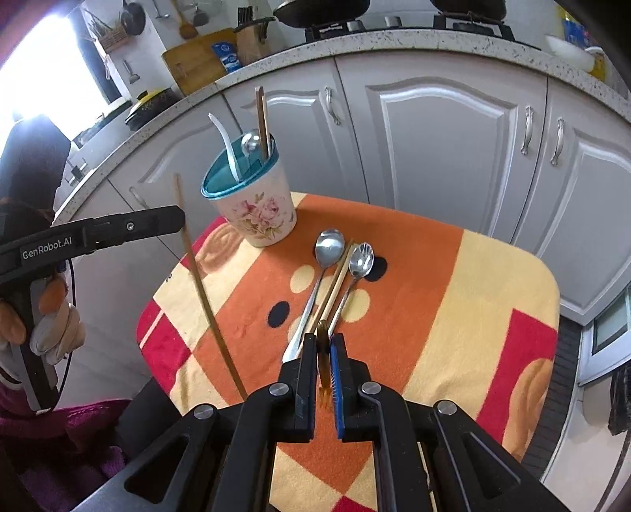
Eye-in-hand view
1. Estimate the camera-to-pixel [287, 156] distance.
74.4 cm
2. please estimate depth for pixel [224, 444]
6.2 cm
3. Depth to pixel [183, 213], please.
14.4 cm
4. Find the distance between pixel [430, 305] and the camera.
24.0 cm
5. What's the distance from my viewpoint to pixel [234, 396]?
24.2 cm
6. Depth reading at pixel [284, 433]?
6.7 cm
